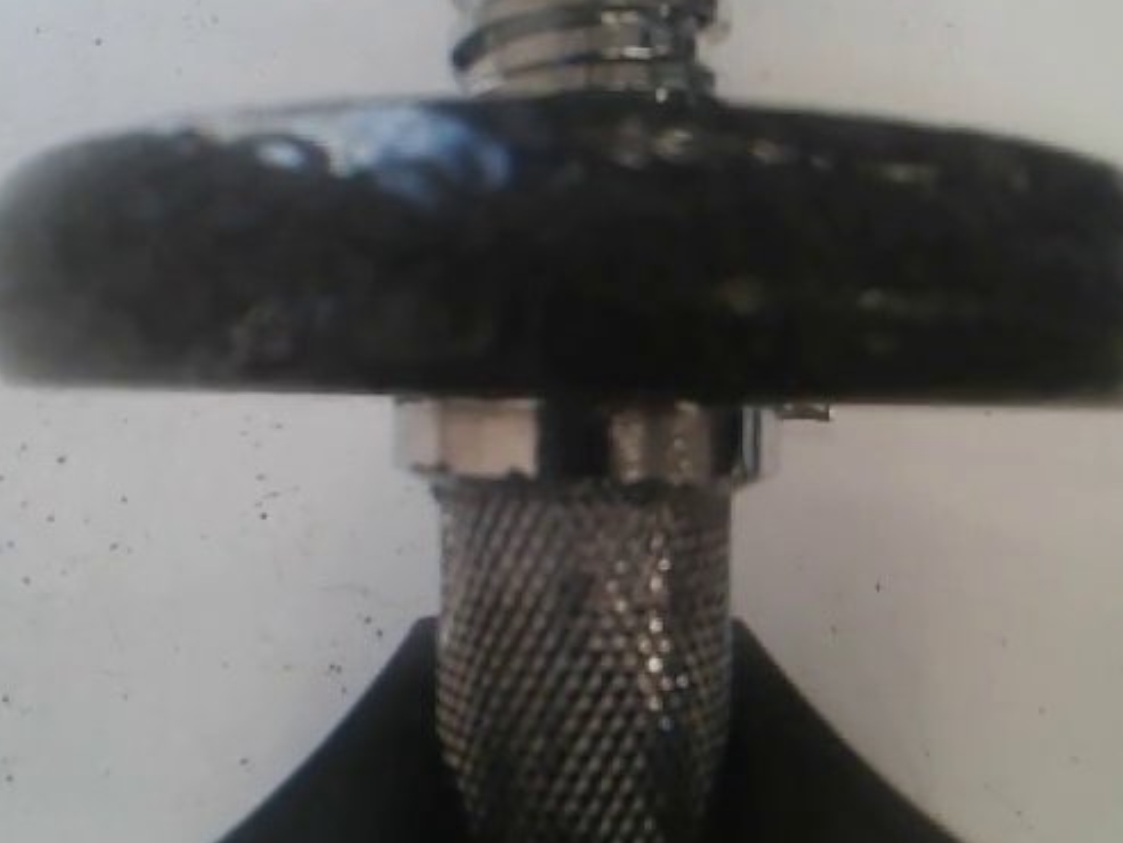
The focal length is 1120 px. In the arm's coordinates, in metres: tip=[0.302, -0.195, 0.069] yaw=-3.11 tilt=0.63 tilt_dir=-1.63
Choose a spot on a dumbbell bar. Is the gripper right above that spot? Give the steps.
Dumbbell bar: at (584, 655)
Spot straight below the gripper: (576, 694)
Offset right in the image ≈ -0.003 m
Offset up in the image ≈ 0.002 m
Image right, in the arm's axes = (cos(yaw), sin(yaw)) = (cos(-3.11), sin(-3.11)) = (-1.000, -0.032)
Image up, in the arm's axes = (-sin(yaw), cos(yaw)) = (0.032, -1.000)
Move = offset right · image right + offset up · image up = -0.003 · (-1.000, -0.032) + 0.002 · (0.032, -1.000) = (0.003, -0.002) m
New position = tip + move = (0.302, -0.195) + (0.003, -0.002) = (0.305, -0.197) m
Distance to move = √(0.003² + (-0.002)²) = 0.004 m
Lined up (within 0.02 m)? 0.004 < 0.02, so yes
